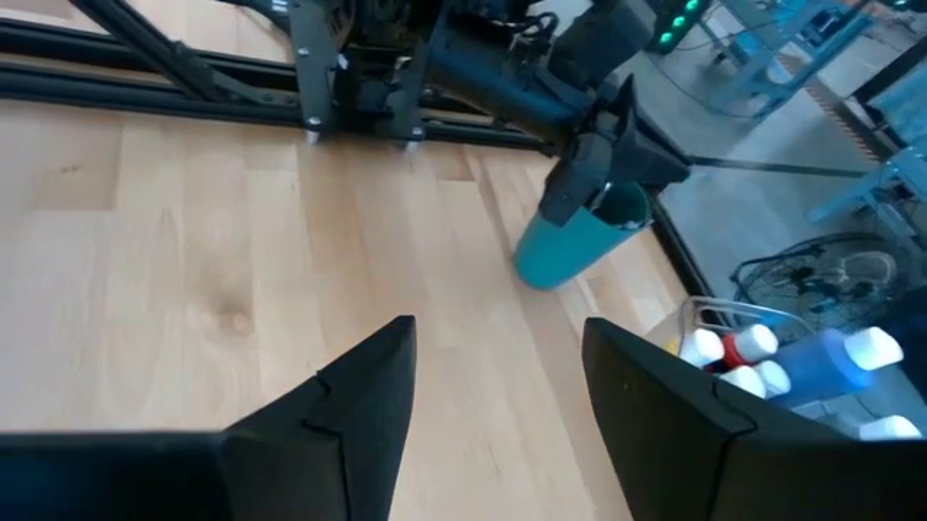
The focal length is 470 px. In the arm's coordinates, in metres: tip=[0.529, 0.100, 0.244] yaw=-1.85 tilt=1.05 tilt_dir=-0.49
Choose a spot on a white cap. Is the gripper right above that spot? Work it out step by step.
White cap: pixel (874, 349)
Going straight down, the gripper lands at: (341, 512)
Offset right in the image ~ 0.356 m
Offset up in the image ~ 0.106 m
Image right, in the arm's axes = (cos(yaw), sin(yaw)) = (cos(-1.85), sin(-1.85)) = (-0.276, -0.961)
Image up, in the arm's axes = (-sin(yaw), cos(yaw)) = (0.961, -0.276)
Move = offset right * image right + offset up * image up = 0.356 * (-0.276, -0.961) + 0.106 * (0.961, -0.276) = (0.004, -0.371) m
Target = tip + move = (0.529, 0.100) + (0.004, -0.371) = (0.533, -0.271) m
Length of the move = sqrt(0.004**2 + (-0.371)**2) = 0.371 m
Lined up (within 0.02 m)? 0.371 >= 0.02, so no
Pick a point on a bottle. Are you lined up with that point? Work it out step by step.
Bottle: pixel (829, 362)
Going straight down, the gripper lands at: (341, 512)
Offset right in the image ~ 0.340 m
Offset up in the image ~ 0.104 m
Image right, in the arm's axes = (cos(yaw), sin(yaw)) = (cos(-1.85), sin(-1.85)) = (-0.276, -0.961)
Image up, in the arm's axes = (-sin(yaw), cos(yaw)) = (0.961, -0.276)
Move = offset right * image right + offset up * image up = 0.340 * (-0.276, -0.961) + 0.104 * (0.961, -0.276) = (0.006, -0.355) m
Target = tip + move = (0.529, 0.100) + (0.006, -0.355) = (0.535, -0.255) m
Length of the move = sqrt(0.006**2 + (-0.355)**2) = 0.355 m
Lined up (within 0.02 m)? 0.355 >= 0.02, so no
